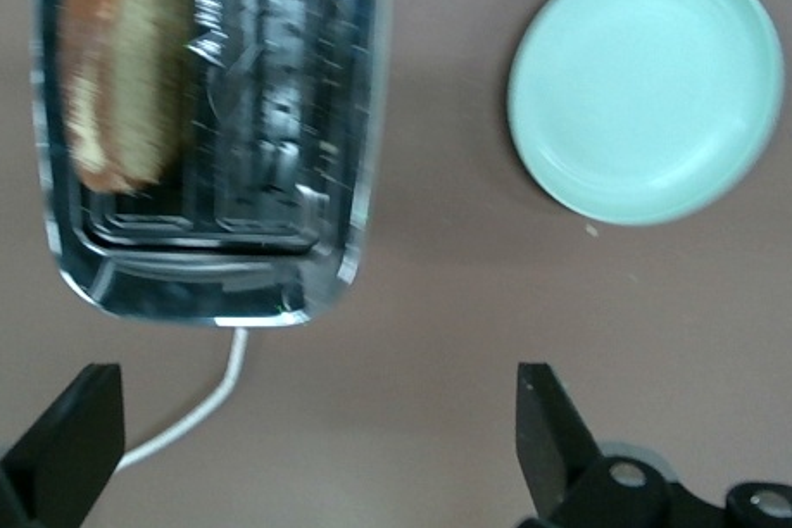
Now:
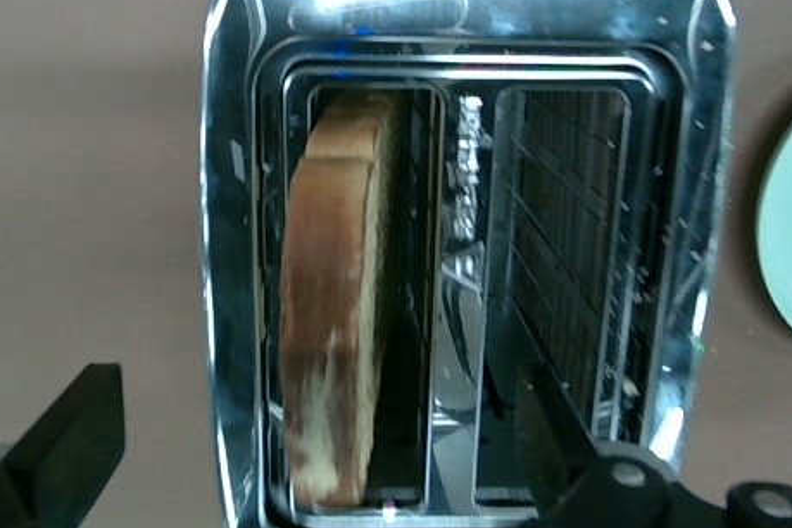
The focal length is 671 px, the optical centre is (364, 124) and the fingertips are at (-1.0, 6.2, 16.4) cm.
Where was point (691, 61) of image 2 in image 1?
out of view
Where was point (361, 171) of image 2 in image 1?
out of view
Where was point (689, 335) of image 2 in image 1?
[366, 108]
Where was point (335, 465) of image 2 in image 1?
[100, 143]
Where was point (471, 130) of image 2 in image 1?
out of view
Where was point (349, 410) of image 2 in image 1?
[106, 104]
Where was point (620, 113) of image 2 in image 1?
out of view
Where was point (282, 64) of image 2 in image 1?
out of view
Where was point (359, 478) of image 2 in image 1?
[121, 164]
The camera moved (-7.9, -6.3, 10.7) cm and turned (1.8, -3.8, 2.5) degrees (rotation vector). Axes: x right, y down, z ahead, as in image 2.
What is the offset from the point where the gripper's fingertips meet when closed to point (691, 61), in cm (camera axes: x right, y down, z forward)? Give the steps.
In image 1: out of view, so can't triangulate
Depth by eye: about 18.2 cm
Right of the camera = (x - centre x) * depth / focal length = (691 - 364) * 18.2 / 671 = 8.9 cm
Down from the camera = (y - centre y) * depth / focal length = (61 - 124) * 18.2 / 671 = -1.7 cm
From the fingertips = (right, down, depth) - fingertips = (8.9, -1.7, 18.2) - (-1.0, 6.2, 16.4) = (9.9, -7.9, 1.8) cm
Between the fingers? no
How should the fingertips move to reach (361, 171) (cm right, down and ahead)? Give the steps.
In image 1: out of view, so can't triangulate
Depth by eye: about 16.7 cm
Right of the camera = (x - centre x) * depth / focal length = (361 - 364) * 16.7 / 671 = -0.1 cm
Down from the camera = (y - centre y) * depth / focal length = (171 - 124) * 16.7 / 671 = 1.2 cm
From the fingertips = (right, down, depth) - fingertips = (-0.1, 1.2, 16.7) - (-1.0, 6.2, 16.4) = (0.9, -5.0, 0.3) cm
Between the fingers? no
